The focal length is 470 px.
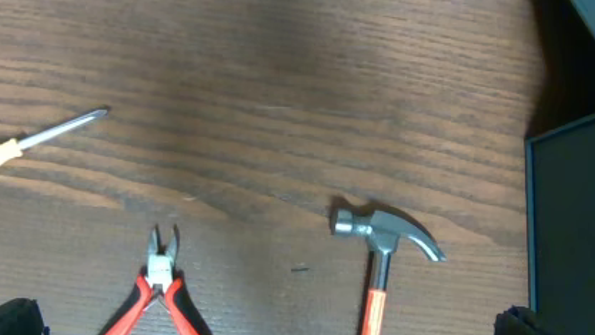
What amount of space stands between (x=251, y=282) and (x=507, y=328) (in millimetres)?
184

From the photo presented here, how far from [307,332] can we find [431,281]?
3.15 inches

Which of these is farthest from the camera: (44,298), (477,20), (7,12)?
(477,20)

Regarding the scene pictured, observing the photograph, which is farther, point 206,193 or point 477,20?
point 477,20

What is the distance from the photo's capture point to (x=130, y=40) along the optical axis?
27.5 cm

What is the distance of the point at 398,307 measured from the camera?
0.273 metres

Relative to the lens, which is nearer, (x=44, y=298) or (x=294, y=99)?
(x=44, y=298)

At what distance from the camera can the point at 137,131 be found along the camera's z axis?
0.873ft

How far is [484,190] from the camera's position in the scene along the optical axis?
0.295 metres

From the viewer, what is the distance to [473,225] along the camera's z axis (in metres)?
0.290

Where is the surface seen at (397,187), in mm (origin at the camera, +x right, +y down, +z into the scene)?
(60, 12, 286)

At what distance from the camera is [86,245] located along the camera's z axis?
0.822 ft

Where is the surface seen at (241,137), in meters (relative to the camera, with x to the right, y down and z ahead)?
(-0.034, -0.018, 0.276)

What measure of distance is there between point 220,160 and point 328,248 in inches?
3.22

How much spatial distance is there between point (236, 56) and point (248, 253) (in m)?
0.120

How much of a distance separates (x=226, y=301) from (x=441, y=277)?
128mm

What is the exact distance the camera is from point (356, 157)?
285 millimetres

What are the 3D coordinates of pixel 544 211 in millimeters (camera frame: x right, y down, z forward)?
(147, 26, 284)

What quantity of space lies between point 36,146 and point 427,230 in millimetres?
234

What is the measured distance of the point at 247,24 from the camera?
28.9 cm

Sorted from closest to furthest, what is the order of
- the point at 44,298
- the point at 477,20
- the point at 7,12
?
the point at 44,298 < the point at 7,12 < the point at 477,20

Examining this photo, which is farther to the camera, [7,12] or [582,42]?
[582,42]

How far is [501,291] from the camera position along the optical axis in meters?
0.285
